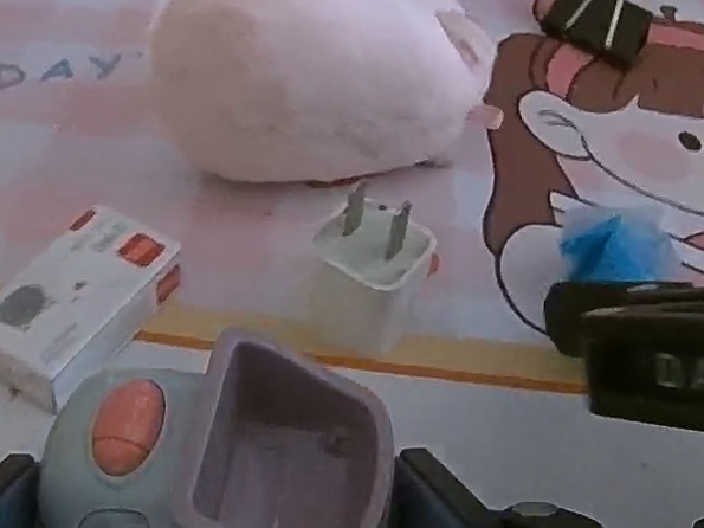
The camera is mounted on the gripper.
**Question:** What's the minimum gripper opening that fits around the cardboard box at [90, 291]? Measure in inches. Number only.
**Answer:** 1.3

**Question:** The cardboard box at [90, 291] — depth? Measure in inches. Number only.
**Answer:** 8.7

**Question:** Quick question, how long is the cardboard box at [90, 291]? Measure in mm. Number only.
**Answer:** 55

